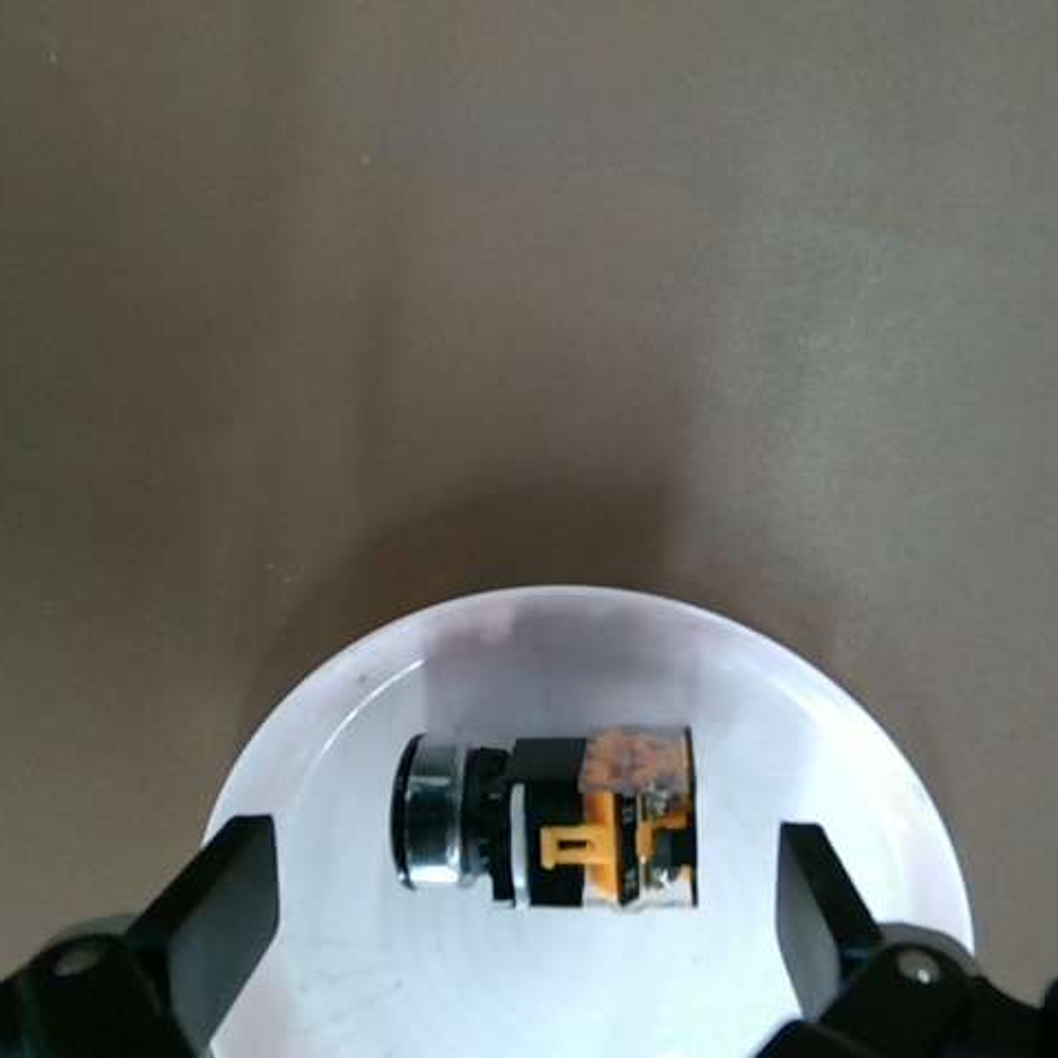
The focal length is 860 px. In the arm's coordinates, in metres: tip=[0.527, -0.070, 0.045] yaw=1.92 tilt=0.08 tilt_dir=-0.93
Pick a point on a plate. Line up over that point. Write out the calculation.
Plate: at (545, 649)
Where the gripper would land: (547, 798)
Offset right in the image: about -0.002 m
Offset up in the image: about 0.026 m
Image right, in the arm's axes = (cos(yaw), sin(yaw)) = (cos(1.92), sin(1.92)) = (-0.342, 0.940)
Image up, in the arm's axes = (-sin(yaw), cos(yaw)) = (-0.940, -0.342)
Move = offset right * image right + offset up * image up = -0.002 * (-0.342, 0.940) + 0.026 * (-0.940, -0.342) = (-0.024, -0.011) m
New position = tip + move = (0.527, -0.070) + (-0.024, -0.011) = (0.503, -0.081) m
Length of the move = sqrt((-0.024)^2 + (-0.011)^2) = 0.026 m
Lined up before the move (within 0.02 m)? 0.026 >= 0.02, so no
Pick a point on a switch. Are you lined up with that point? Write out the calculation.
Switch: at (587, 821)
Where the gripper would land: (547, 798)
Offset right in the image: about 0.009 m
Offset up in the image: about -0.005 m
Image right, in the arm's axes = (cos(yaw), sin(yaw)) = (cos(1.92), sin(1.92)) = (-0.342, 0.940)
Image up, in the arm's axes = (-sin(yaw), cos(yaw)) = (-0.940, -0.342)
Move = offset right * image right + offset up * image up = 0.009 * (-0.342, 0.940) + (-0.005) * (-0.940, -0.342) = (0.002, 0.010) m
New position = tip + move = (0.527, -0.070) + (0.002, 0.010) = (0.529, -0.060) m
Length of the move = sqrt(0.002^2 + 0.010^2) = 0.010 m
Lined up (within 0.02 m)? 0.010 < 0.02, so yes
